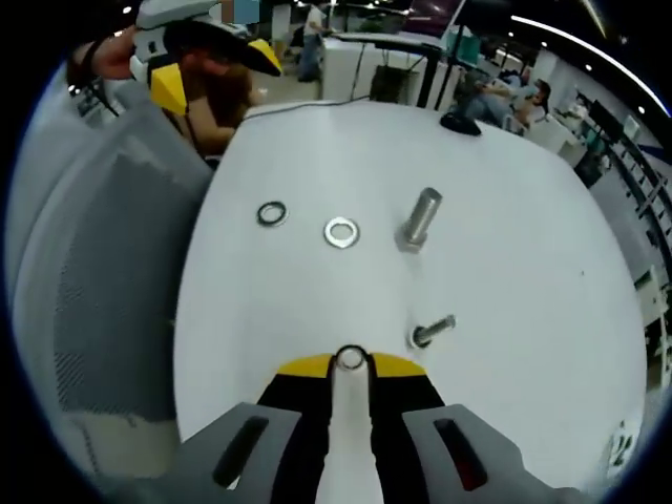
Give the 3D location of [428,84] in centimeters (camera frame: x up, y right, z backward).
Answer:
(59.1, 29.2, -55.1)

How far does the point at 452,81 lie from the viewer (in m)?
1.373

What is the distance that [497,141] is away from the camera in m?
0.410

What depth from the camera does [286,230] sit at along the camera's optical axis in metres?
0.222

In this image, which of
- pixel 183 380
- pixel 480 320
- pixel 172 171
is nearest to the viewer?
pixel 183 380

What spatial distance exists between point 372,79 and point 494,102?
1113 millimetres

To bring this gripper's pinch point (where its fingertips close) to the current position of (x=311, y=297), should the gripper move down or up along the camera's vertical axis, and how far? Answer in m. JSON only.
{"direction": "up", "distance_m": 0.028}

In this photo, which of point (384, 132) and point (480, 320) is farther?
point (384, 132)

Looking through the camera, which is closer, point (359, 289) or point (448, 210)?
point (359, 289)

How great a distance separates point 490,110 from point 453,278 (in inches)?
79.33

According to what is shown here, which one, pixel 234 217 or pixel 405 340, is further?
pixel 234 217

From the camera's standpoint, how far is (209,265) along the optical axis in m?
0.196

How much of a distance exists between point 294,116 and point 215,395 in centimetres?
45.0

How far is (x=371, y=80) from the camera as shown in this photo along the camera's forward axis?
5.010ft

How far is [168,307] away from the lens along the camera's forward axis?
188 mm

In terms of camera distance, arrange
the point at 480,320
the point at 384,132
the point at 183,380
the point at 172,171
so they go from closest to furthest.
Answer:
the point at 183,380 < the point at 480,320 < the point at 172,171 < the point at 384,132

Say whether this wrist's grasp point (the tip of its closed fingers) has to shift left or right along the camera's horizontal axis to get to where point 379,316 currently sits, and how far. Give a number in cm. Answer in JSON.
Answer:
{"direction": "right", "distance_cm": 2.6}

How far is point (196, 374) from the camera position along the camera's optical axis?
0.465 feet

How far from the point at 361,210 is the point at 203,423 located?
0.869 ft

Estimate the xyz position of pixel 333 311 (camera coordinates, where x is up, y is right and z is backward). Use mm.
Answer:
(-45, -8, -182)

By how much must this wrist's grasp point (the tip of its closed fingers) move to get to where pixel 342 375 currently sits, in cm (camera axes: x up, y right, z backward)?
(-2.9, -0.4, -3.0)

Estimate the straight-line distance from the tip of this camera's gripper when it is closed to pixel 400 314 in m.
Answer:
0.075

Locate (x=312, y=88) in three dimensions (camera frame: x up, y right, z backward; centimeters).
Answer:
(243.5, -44.6, -252.8)

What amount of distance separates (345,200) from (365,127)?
19.6 cm

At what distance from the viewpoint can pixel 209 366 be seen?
0.147 m

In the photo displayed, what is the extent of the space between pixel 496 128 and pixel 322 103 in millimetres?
506

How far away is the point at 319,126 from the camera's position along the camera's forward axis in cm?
34.0
